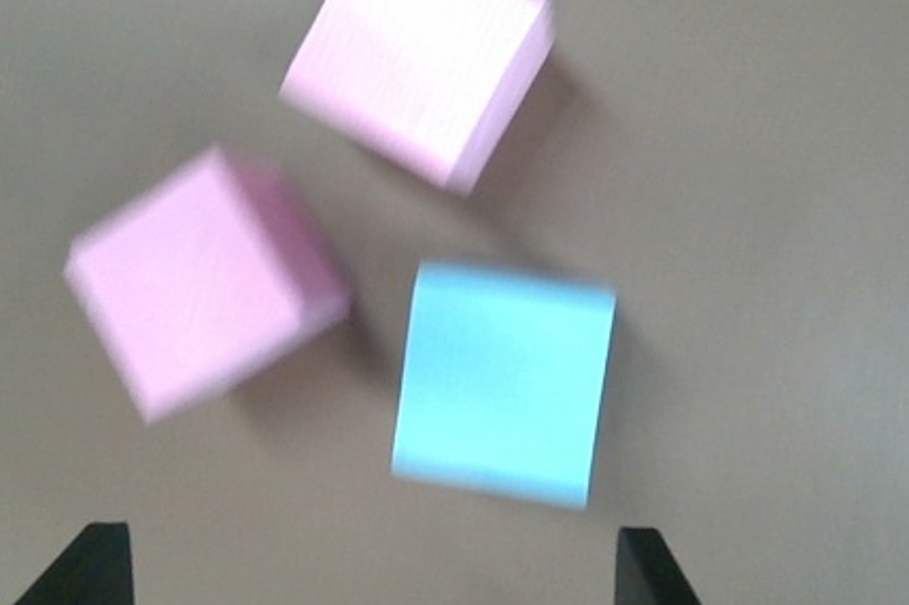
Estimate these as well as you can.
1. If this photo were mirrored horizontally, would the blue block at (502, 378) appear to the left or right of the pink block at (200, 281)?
Left
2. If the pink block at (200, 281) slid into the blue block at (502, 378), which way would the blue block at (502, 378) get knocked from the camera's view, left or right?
Right
